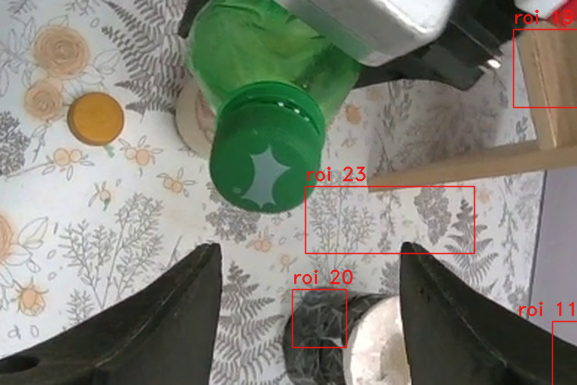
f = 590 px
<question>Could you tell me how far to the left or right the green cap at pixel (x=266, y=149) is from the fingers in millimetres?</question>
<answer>Maybe 11 mm to the left.</answer>
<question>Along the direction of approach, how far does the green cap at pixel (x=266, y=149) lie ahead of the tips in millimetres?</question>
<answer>About 21 mm, forward only.</answer>
